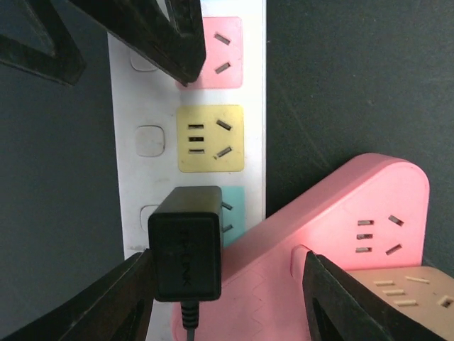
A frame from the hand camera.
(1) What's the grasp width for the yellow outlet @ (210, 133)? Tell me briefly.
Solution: About 3.4 cm across.
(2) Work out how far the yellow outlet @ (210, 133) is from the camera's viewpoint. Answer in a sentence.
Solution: The yellow outlet @ (210, 133) sits about 14.2 cm away.
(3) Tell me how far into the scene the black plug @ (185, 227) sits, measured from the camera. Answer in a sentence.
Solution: That's 9.8 cm.
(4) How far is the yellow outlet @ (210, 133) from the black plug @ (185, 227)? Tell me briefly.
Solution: About 6.0 cm apart.
